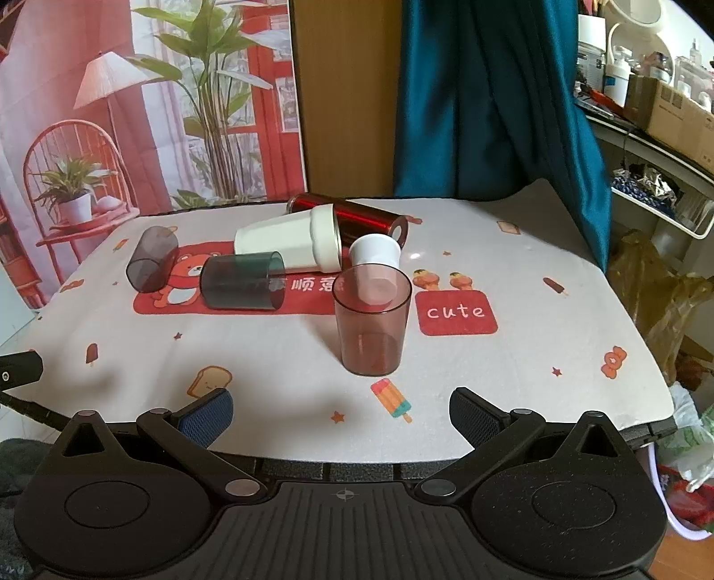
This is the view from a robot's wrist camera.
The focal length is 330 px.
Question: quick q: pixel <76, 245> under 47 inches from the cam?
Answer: Yes.

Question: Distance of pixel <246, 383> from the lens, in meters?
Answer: Roughly 0.328 meters.

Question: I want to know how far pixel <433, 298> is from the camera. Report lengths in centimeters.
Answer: Its depth is about 40.9 centimeters.

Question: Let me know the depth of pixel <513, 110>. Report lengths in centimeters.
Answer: Around 42.1 centimeters.

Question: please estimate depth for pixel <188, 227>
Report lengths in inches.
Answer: The camera is 23.7 inches from pixel <188, 227>.

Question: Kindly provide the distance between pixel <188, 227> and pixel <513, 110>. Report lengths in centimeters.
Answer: My estimate is 63.4 centimeters.

